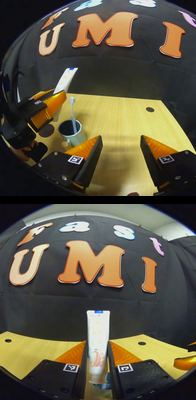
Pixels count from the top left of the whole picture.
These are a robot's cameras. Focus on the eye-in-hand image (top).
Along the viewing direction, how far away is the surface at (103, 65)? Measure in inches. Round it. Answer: 19in
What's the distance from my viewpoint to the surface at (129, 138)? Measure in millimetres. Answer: 267mm
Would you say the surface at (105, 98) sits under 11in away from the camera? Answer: no
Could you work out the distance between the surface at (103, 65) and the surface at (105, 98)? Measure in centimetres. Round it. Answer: 24cm
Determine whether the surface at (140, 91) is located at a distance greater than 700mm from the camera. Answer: no
